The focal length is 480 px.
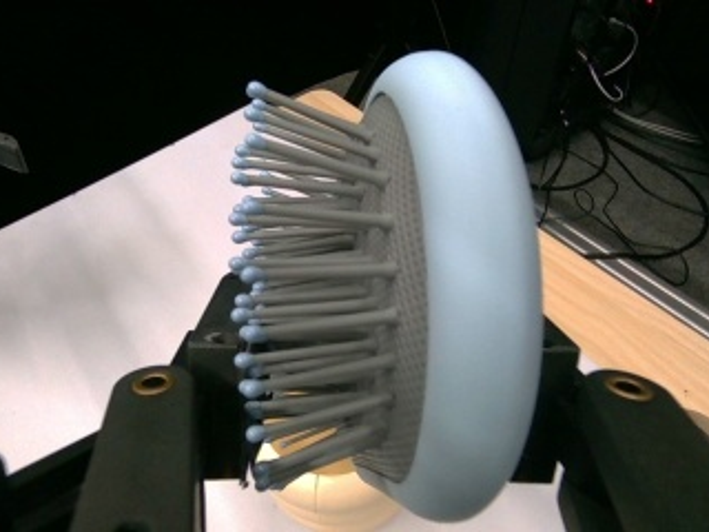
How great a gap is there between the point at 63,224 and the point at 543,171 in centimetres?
138.8

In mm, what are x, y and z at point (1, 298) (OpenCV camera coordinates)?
(-337, 31, 429)

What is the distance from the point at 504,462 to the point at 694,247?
152.8cm

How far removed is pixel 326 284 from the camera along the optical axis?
78 millimetres

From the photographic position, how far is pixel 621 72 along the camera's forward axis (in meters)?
1.42

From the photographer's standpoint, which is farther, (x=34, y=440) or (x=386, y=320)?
(x=34, y=440)

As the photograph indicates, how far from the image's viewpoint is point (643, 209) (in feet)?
4.64

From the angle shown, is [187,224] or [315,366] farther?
[187,224]

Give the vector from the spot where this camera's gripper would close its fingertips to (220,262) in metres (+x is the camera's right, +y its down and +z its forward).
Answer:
(-0.126, -0.010, 0.334)

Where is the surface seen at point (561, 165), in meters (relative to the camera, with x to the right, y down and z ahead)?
(0.630, -0.310, 1.534)

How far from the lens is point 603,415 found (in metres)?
0.07

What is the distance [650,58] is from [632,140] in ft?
0.78

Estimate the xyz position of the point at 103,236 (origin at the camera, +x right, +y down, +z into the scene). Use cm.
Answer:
(-25.9, -3.1, 47.3)

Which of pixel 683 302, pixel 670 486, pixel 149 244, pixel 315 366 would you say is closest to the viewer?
pixel 670 486

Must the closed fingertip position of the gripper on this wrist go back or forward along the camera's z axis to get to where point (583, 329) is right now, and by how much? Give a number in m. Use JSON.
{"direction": "forward", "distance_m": 0.303}

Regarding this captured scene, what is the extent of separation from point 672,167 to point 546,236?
4.249 feet

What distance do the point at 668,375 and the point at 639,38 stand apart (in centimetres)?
135.0

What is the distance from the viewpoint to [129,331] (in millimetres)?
403

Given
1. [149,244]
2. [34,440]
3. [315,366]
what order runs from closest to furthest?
1. [315,366]
2. [34,440]
3. [149,244]

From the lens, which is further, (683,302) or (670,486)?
(683,302)

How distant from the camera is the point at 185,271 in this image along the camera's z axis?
1.450ft

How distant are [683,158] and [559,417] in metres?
1.76

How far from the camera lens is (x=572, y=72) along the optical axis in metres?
1.37

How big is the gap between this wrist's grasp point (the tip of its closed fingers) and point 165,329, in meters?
0.34

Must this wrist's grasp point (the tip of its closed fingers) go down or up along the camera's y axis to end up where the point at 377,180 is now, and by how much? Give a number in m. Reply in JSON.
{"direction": "up", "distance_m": 0.020}

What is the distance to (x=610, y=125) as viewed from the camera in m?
1.64

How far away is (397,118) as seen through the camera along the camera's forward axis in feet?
0.25
